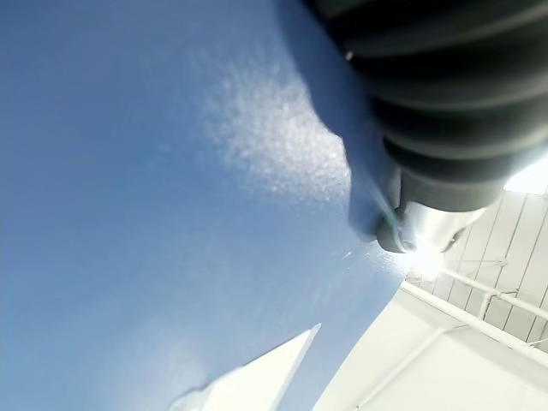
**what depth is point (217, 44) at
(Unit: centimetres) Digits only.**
4.5

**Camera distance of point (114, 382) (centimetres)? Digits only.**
6.5

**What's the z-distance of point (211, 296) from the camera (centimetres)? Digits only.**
7.5

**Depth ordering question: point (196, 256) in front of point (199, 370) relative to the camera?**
yes

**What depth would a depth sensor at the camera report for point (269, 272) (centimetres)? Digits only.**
8.8

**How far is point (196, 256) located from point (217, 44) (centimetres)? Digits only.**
4.4

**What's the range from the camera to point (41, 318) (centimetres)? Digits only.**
4.8

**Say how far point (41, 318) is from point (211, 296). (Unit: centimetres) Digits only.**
3.6

